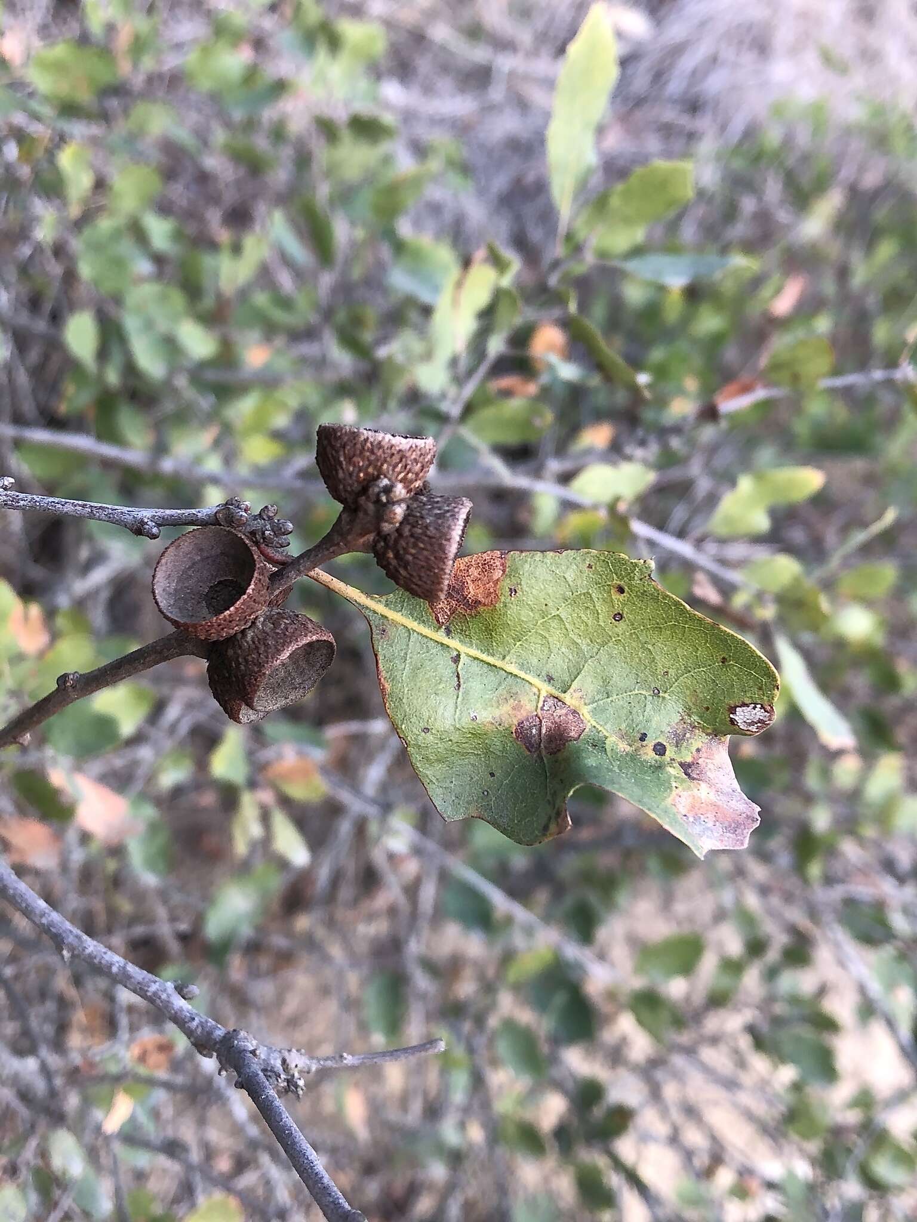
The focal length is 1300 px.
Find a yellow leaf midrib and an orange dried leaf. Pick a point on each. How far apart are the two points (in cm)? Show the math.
Yellow leaf midrib: at (449, 642), depth: about 15.3 cm
Orange dried leaf: at (95, 807), depth: about 25.7 cm
Gap in the image plane: about 7.9 cm
Depth gap = 25.7 - 15.3 = 10.4 cm
Straight-line distance = sqrt(gap in the image plane^2 + depth gap^2) = sqrt(7.9^2 + 10.4^2) = 13.1 cm
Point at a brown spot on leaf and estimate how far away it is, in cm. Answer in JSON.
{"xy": [714, 799], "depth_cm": 14.6}
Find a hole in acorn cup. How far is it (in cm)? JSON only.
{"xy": [211, 582], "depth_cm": 13.7}
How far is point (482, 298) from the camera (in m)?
0.25
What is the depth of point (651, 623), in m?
0.15
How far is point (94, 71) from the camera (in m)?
0.29
